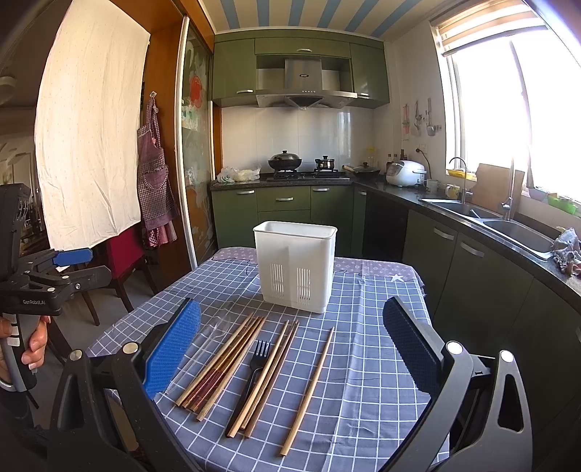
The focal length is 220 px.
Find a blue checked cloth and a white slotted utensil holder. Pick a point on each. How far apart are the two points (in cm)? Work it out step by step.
Blue checked cloth: pixel (370, 362), depth: about 28.1 cm
White slotted utensil holder: pixel (295, 266), depth: about 38.2 cm
Gap in the image plane: about 17.6 cm
Depth gap = 38.2 - 28.1 = 10.1 cm
Straight-line distance = sqrt(gap in the image plane^2 + depth gap^2) = sqrt(17.6^2 + 10.1^2) = 20.3 cm
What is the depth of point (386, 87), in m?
1.696
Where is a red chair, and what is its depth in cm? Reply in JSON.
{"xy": [120, 254], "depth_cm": 110.1}
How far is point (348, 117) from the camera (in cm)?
214.9
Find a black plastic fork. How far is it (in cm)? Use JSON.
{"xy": [250, 381], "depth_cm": 25.6}
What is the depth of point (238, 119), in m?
2.087
